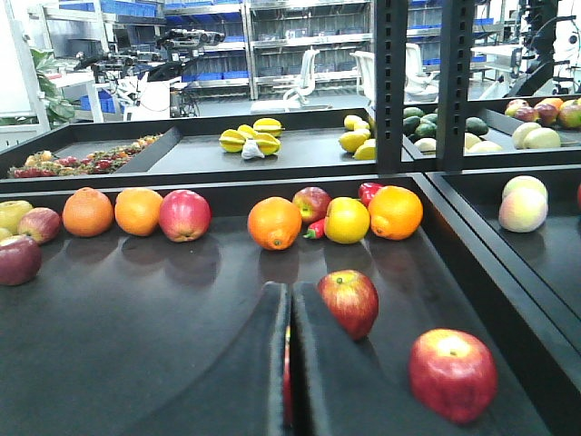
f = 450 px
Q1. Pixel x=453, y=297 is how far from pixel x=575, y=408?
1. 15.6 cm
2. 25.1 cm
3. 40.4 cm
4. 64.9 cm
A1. 2. 25.1 cm

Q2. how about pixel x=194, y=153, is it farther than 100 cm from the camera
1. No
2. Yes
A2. 2. Yes

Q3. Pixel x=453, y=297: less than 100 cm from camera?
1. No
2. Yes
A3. 2. Yes

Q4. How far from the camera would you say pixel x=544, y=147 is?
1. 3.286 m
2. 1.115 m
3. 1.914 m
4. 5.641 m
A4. 2. 1.115 m

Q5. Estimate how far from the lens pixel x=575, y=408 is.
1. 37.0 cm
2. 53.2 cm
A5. 1. 37.0 cm

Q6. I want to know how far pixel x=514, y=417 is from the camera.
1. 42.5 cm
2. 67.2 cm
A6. 1. 42.5 cm

